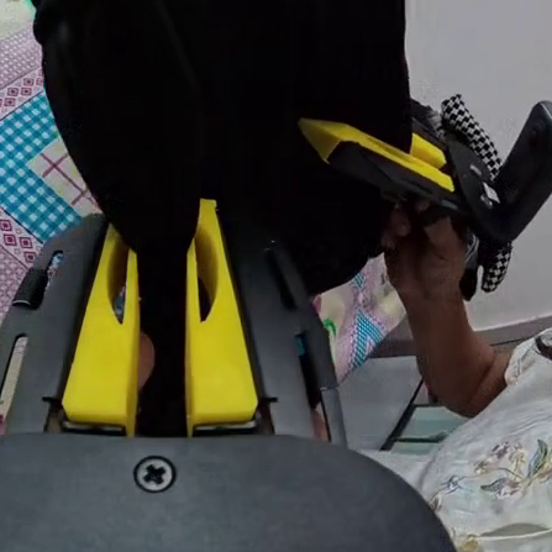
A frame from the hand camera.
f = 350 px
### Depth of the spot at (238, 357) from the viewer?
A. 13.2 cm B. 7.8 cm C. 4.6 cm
B

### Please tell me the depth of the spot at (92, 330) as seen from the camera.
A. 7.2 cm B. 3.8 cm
A

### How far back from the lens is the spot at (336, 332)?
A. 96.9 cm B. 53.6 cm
B

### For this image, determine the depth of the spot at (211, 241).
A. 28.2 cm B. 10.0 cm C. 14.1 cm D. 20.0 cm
B

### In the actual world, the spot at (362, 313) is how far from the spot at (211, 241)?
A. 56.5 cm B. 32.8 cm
A

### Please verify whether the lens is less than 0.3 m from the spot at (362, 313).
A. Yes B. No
B

